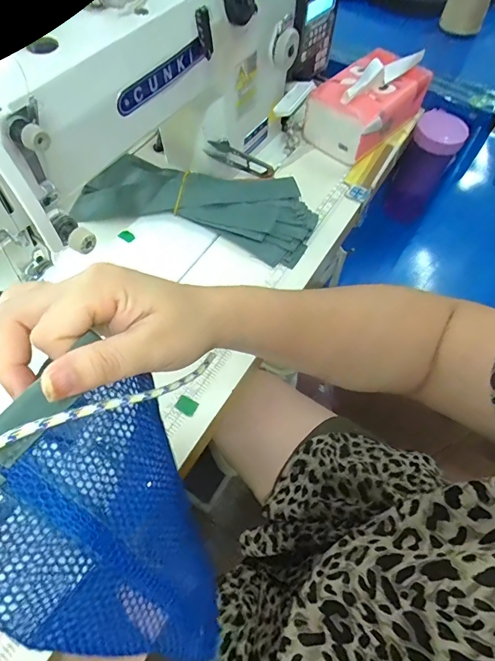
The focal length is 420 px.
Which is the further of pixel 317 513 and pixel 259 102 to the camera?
pixel 259 102

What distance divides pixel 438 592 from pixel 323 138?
21.75 inches

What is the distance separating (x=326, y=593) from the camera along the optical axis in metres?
0.296

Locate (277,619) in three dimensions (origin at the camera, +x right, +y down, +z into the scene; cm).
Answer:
(2.9, 28.4, 41.3)

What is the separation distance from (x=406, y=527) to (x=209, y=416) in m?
0.182

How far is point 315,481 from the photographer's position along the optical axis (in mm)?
509

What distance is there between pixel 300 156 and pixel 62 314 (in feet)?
1.597

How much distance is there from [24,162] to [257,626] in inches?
18.61

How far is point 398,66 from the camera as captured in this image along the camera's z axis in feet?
1.967

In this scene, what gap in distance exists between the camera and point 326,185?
0.560 m

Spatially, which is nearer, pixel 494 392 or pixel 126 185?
pixel 494 392

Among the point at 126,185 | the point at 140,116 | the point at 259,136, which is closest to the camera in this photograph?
the point at 140,116

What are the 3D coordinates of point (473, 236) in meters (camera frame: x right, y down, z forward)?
(0.576, -0.241, 1.069)

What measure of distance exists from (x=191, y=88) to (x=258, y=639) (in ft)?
1.780

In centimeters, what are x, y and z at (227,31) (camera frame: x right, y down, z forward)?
(-2.0, -28.8, 40.5)

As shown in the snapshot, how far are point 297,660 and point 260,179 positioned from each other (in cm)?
50.2

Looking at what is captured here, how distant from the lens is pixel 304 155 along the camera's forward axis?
1.911ft

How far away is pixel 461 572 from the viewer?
22.1 centimetres

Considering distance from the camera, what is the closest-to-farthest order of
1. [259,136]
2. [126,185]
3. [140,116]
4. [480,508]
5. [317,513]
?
1. [480,508]
2. [140,116]
3. [317,513]
4. [126,185]
5. [259,136]

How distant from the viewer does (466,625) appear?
0.214m

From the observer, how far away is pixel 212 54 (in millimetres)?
391

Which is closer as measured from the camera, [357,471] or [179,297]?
[179,297]

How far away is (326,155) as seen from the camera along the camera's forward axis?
60.3 centimetres
